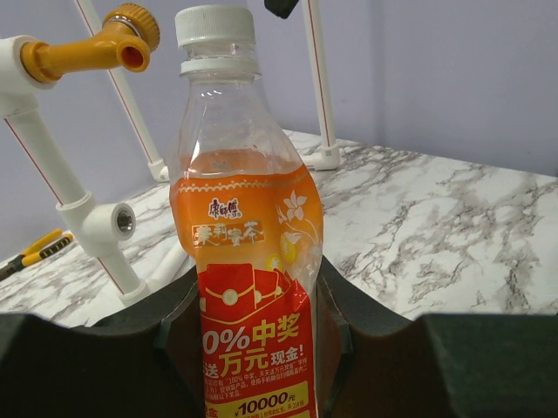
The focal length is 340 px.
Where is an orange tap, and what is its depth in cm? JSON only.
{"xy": [128, 37], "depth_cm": 23.3}
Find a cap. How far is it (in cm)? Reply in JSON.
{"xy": [218, 22], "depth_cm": 11.5}
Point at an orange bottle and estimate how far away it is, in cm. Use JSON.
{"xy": [247, 206], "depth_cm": 10.6}
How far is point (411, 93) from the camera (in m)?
0.649
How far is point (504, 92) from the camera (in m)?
0.543
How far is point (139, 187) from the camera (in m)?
0.754
